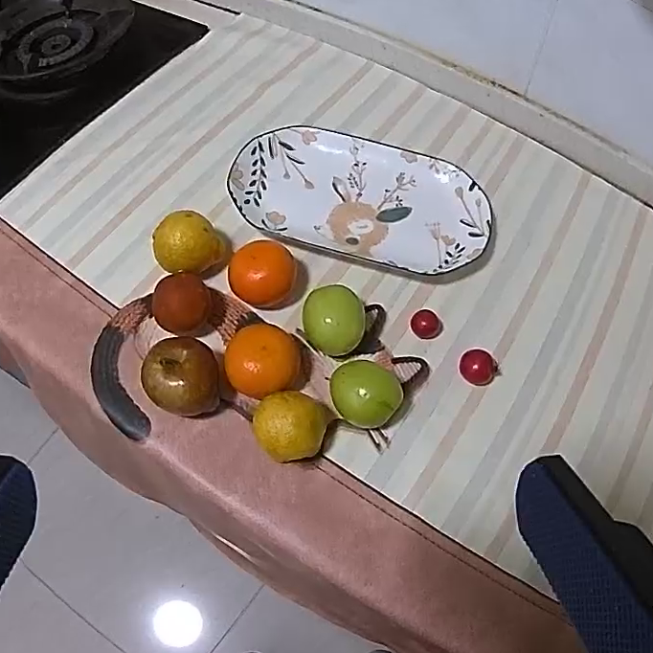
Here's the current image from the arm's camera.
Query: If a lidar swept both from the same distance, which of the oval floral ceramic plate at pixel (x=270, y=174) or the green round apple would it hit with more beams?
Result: The oval floral ceramic plate.
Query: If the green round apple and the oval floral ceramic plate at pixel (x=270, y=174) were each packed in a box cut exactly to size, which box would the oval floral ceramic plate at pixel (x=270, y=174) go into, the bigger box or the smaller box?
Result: The bigger box.
